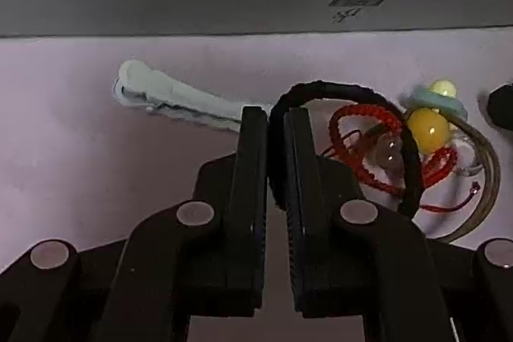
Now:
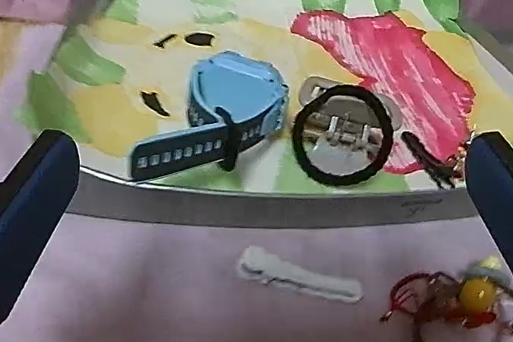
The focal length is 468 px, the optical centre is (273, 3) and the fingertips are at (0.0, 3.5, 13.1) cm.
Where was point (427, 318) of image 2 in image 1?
[367, 160]
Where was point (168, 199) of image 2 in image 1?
out of view
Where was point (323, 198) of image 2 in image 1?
out of view
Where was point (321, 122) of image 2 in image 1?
out of view
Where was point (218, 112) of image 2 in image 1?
out of view
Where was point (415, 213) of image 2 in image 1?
[345, 19]
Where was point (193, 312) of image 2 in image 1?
[55, 154]
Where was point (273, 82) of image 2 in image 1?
out of view
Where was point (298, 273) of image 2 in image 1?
[194, 97]
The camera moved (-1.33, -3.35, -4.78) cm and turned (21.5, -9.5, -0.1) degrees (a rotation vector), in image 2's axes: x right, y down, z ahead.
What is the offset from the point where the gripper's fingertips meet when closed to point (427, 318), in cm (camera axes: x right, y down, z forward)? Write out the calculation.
Same point in image 1: (367, 160)
Lens distortion: too large to triangulate
Estimated depth ~ 16.6 cm
Right of the camera ~ 6.9 cm
Down from the camera ~ 14.0 cm
Offset = (right, down, depth) - fingertips = (6.9, 14.0, 16.6) - (0.0, 3.5, 13.1) = (6.9, 10.5, 3.5) cm
Would the fingertips close on that exact spot? no
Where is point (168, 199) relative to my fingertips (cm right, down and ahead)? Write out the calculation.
Same point in image 1: out of view, so can't triangulate
Estimated depth ~ 18.1 cm
Right of the camera ~ -4.4 cm
Down from the camera ~ 8.2 cm
Offset = (right, down, depth) - fingertips = (-4.4, 8.2, 18.1) - (0.0, 3.5, 13.1) = (-4.4, 4.7, 5.0) cm
Would the fingertips close on that exact spot? no
